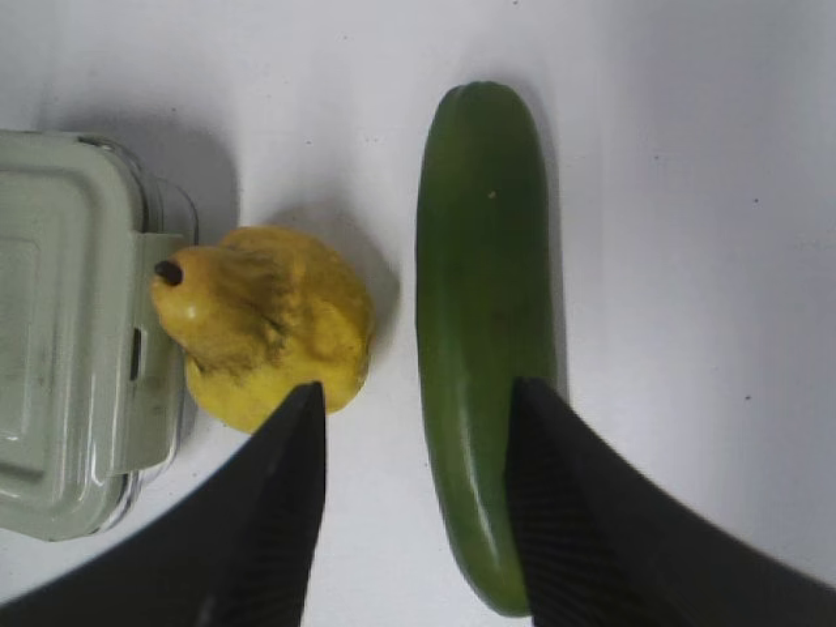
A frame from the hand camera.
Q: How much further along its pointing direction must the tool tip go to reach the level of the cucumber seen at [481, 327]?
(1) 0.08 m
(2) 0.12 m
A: 1
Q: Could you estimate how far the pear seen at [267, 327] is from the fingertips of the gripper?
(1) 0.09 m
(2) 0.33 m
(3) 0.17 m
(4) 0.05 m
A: 1
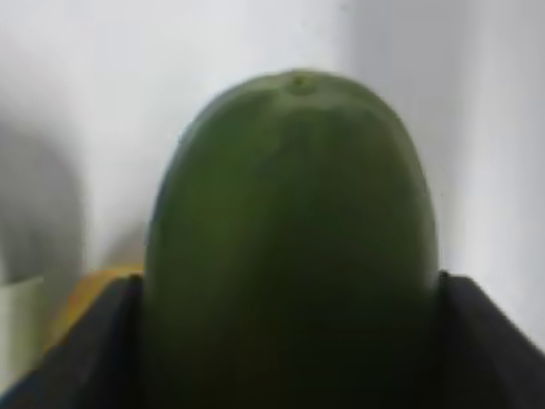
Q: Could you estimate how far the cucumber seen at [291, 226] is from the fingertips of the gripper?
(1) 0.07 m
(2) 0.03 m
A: 2
